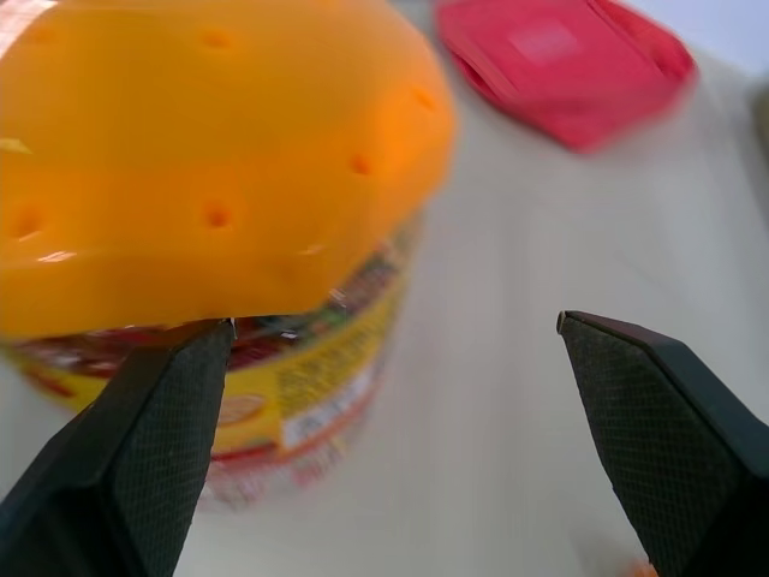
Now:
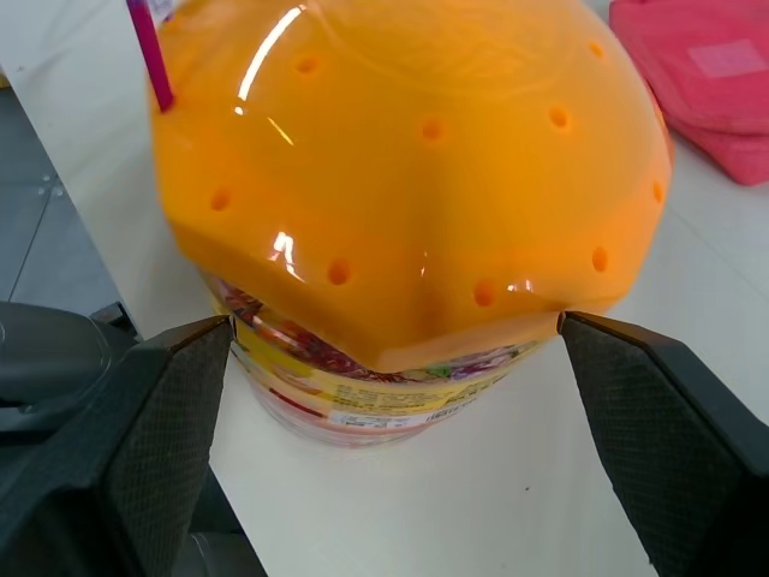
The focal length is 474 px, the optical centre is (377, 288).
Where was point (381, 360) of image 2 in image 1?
moved
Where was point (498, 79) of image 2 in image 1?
out of view
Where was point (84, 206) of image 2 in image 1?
out of view
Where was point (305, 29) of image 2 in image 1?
out of view
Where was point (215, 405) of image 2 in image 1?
on the gripper
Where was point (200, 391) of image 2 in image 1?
on the gripper
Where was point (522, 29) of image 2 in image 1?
out of view
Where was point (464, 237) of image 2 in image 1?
out of view
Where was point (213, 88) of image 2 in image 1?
out of view
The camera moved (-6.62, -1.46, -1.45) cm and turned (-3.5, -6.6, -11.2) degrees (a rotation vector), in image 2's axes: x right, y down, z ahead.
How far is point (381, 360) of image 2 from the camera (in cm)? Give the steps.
In image 1: it moved, so can't triangulate
Estimated depth ≈ 8.2 cm
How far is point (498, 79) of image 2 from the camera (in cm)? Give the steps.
In image 1: out of view, so can't triangulate
Estimated depth ≈ 8.9 cm
